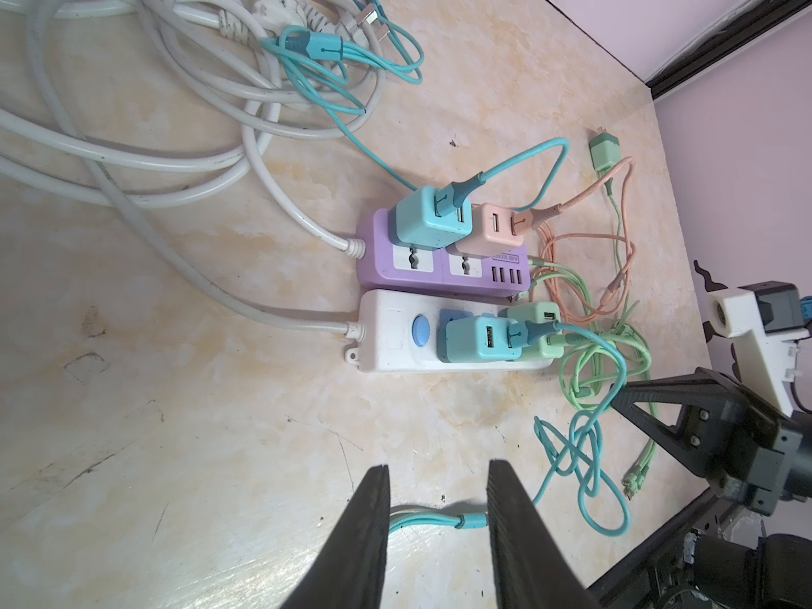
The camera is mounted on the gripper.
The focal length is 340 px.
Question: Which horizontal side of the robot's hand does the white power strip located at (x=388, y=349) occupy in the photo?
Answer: left

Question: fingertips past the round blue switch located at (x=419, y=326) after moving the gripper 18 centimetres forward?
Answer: yes

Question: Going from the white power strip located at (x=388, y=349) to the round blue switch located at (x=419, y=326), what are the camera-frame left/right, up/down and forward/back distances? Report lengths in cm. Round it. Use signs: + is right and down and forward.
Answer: [+2, -1, +1]

